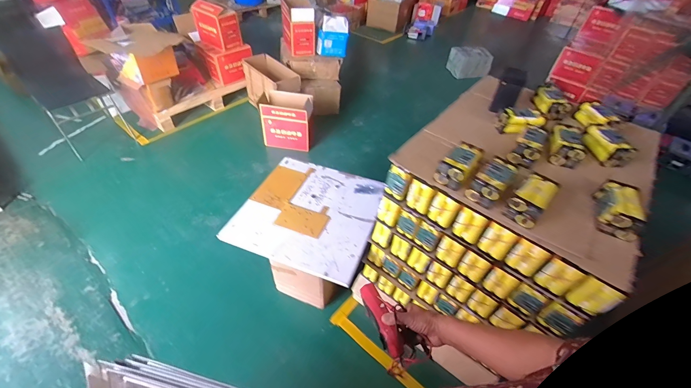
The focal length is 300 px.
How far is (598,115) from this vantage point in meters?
1.085

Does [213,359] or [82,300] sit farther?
[82,300]

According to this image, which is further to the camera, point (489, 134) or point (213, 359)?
point (213, 359)

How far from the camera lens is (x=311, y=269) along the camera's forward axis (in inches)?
46.57

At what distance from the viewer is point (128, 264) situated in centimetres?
170.7

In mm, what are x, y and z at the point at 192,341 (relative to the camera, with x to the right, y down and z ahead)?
(-719, 692, 1425)

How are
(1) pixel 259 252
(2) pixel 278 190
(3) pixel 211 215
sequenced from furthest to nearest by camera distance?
(3) pixel 211 215
(2) pixel 278 190
(1) pixel 259 252

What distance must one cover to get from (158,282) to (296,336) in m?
0.826

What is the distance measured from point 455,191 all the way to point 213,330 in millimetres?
1287

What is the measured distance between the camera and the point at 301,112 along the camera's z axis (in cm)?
228.3

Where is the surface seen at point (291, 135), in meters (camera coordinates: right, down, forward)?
(-0.428, -0.466, 2.405)

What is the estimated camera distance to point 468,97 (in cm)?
123.3

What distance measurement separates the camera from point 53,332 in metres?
1.397

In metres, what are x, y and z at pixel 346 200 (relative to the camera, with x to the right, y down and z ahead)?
(0.003, 0.030, 1.468)

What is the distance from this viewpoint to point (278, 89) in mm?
2417

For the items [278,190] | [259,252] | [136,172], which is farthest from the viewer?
[136,172]

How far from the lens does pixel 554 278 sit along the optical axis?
79.0 centimetres

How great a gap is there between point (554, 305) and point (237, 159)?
2117 mm

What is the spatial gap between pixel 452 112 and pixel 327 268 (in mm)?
771

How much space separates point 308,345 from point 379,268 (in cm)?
54.2

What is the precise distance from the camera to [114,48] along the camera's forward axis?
6.972 ft

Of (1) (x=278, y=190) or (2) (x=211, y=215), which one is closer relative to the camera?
(1) (x=278, y=190)

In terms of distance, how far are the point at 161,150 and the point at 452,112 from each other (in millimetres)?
2382
